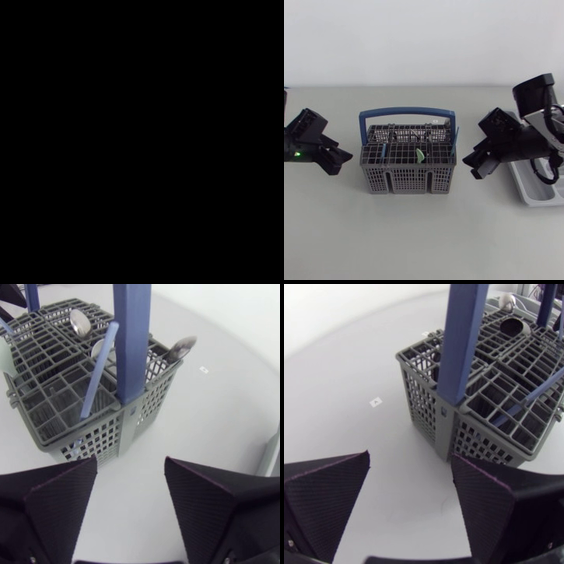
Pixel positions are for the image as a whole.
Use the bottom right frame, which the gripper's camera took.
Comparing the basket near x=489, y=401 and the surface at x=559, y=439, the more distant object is the surface at x=559, y=439.
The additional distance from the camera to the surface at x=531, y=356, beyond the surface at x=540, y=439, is 0.05 m.
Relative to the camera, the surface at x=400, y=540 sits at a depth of 0.17 m.
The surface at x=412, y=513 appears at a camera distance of 0.19 m.
